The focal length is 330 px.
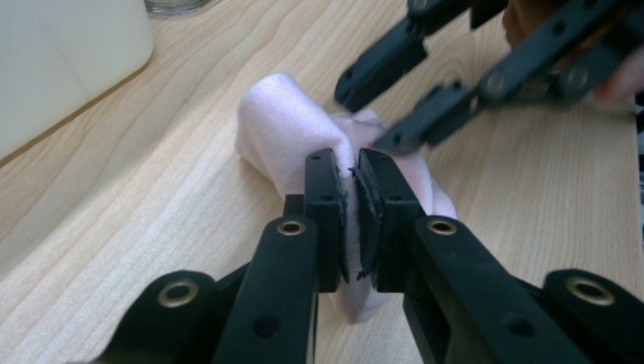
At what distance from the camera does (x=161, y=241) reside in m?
0.131

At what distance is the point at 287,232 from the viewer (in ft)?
0.215

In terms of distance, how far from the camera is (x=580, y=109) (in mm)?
209

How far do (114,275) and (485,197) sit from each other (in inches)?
6.51

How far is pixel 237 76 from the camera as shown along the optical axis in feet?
0.611

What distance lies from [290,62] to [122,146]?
0.338 ft

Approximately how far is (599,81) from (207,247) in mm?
147

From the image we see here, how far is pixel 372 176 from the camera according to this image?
0.085 metres

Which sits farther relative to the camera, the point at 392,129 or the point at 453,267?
the point at 392,129

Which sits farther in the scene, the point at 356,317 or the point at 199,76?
the point at 199,76

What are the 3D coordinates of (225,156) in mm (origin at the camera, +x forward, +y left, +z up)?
(156, 46, 12)

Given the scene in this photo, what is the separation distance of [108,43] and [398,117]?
0.486ft

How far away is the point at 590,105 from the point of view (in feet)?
0.697

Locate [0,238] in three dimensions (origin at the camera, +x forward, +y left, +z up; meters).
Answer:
(0.124, 0.121, -0.021)

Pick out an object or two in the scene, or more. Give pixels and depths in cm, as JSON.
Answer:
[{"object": "pink cloth", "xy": [281, 120], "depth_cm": 9.7}]

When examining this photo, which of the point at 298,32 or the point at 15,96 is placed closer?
the point at 15,96

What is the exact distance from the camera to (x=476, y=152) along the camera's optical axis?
0.583ft

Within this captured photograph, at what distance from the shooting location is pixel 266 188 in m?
0.150
